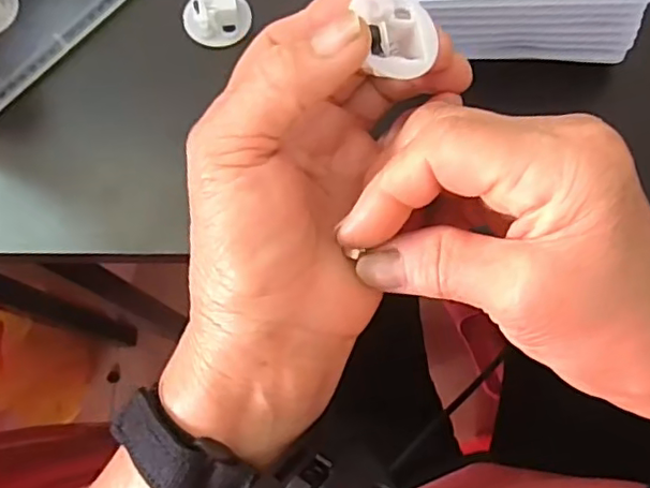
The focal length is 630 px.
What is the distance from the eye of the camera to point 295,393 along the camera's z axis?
223 millimetres

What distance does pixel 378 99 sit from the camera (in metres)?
0.26

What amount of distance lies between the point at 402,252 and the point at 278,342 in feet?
0.17

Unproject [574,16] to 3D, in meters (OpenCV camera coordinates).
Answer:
(0.113, -0.102, 0.274)

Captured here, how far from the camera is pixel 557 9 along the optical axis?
0.27 meters

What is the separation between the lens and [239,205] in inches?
8.06

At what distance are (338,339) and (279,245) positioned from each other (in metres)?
0.04

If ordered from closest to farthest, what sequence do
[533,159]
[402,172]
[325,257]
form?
[533,159], [402,172], [325,257]

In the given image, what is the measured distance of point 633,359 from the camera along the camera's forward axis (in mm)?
177

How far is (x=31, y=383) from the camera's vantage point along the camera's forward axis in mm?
849

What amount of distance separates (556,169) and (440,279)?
52 millimetres

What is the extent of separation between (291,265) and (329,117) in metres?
0.07

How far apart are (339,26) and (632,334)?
0.420ft

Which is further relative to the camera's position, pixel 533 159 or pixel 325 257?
pixel 325 257

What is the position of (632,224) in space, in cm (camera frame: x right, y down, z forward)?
(8.7, -0.5, 16.9)

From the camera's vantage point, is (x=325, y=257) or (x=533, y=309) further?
(x=325, y=257)

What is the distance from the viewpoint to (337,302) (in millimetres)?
219

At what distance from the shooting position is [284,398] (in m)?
0.22

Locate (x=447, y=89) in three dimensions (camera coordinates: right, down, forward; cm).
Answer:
(4.7, -5.8, 23.2)

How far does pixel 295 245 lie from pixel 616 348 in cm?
10.6

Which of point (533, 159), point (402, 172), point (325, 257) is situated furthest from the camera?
point (325, 257)

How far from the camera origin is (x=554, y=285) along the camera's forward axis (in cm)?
17.3
